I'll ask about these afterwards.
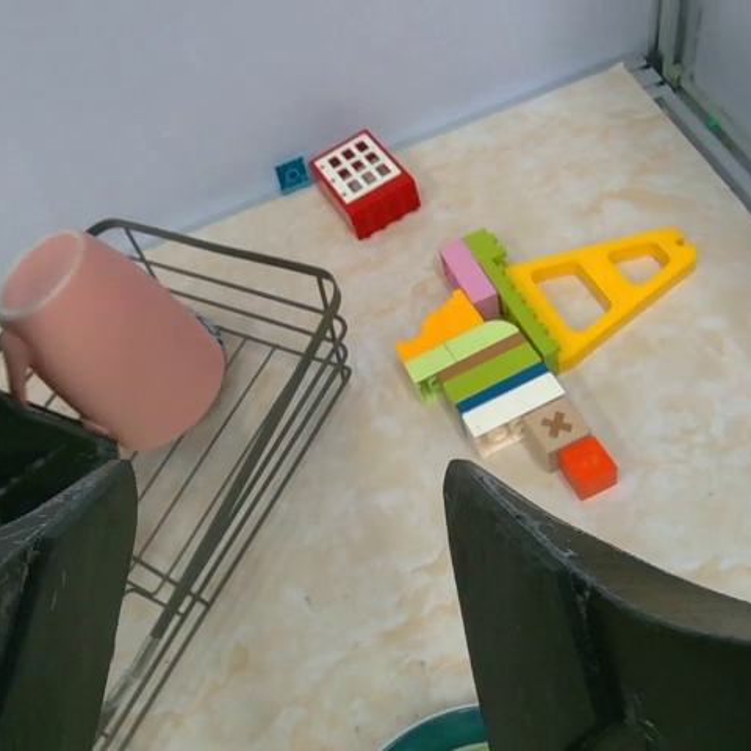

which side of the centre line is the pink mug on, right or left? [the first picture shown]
Left
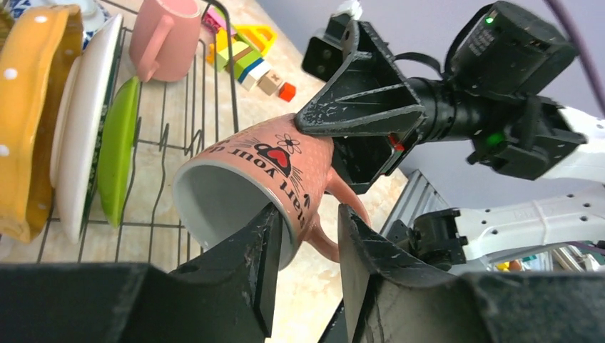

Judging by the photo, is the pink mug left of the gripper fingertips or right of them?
Left
